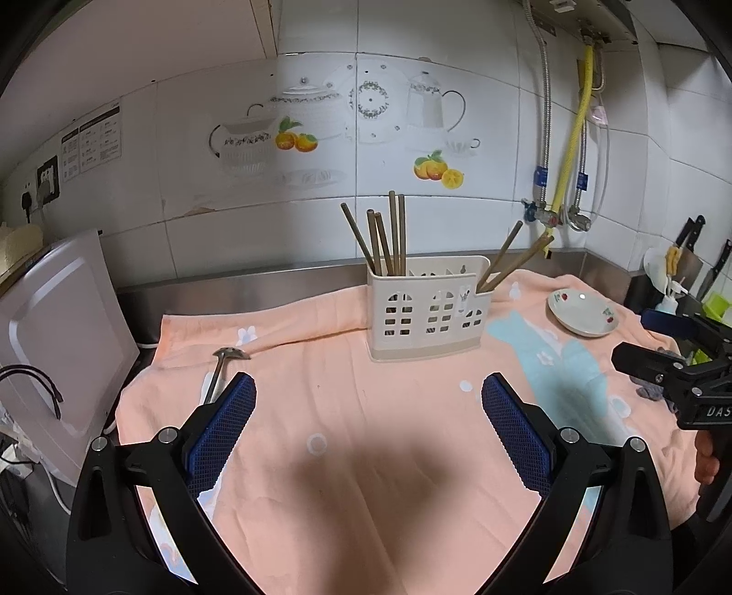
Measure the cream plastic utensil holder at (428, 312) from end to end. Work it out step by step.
Real size: about 15.6 cm
Edges: (428, 256), (430, 357)
Apparent size = sqrt((430 - 428)^2 + (357 - 256)^2) = 101 px
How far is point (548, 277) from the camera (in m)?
0.570
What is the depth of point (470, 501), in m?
0.220
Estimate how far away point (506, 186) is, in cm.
49.1
